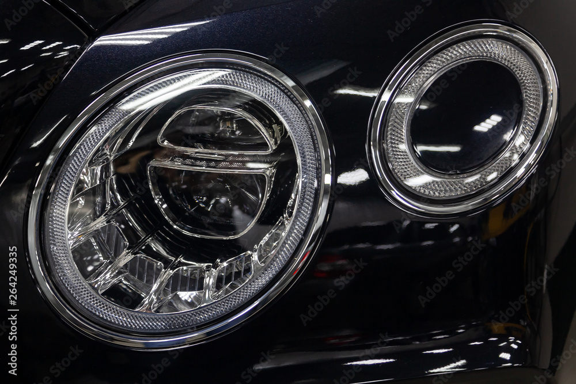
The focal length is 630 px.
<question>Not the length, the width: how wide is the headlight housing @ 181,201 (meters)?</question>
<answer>approximately 0.222 meters</answer>
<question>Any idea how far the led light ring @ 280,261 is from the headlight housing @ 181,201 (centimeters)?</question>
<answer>approximately 8.0 centimeters</answer>
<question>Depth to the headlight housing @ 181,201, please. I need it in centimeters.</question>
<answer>approximately 43.6 centimeters</answer>
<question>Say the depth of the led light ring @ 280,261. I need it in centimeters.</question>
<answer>approximately 42.8 centimeters</answer>
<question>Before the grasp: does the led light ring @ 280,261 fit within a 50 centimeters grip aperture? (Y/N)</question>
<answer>Y</answer>
